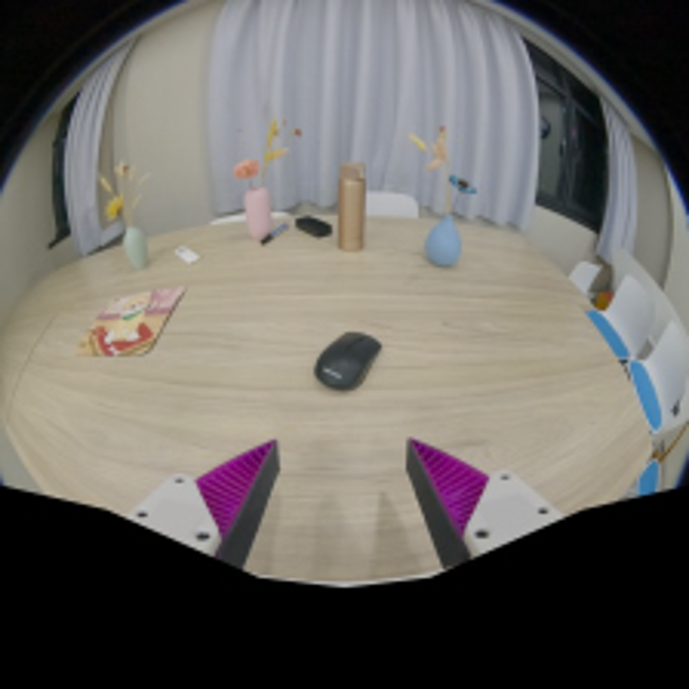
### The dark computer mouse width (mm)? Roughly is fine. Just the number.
58

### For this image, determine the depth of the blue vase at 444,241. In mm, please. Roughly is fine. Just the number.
539

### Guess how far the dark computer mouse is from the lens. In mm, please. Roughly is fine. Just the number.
329

